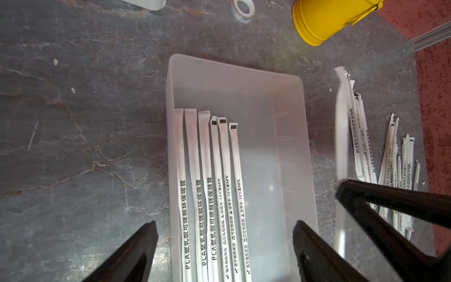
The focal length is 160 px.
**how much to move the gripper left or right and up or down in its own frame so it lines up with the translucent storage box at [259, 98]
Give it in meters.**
Go 0.057 meters to the right and 0.029 meters up.

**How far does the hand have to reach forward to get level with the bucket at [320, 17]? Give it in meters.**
0.273 meters along the approach axis.

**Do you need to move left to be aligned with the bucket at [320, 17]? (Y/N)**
N

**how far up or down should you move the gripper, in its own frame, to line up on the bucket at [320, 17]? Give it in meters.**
The gripper's vertical error to the bucket at [320, 17], expressed in its own frame, is 0.143 meters up.

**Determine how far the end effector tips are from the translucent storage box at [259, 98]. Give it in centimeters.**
Estimated at 20.1 centimeters.

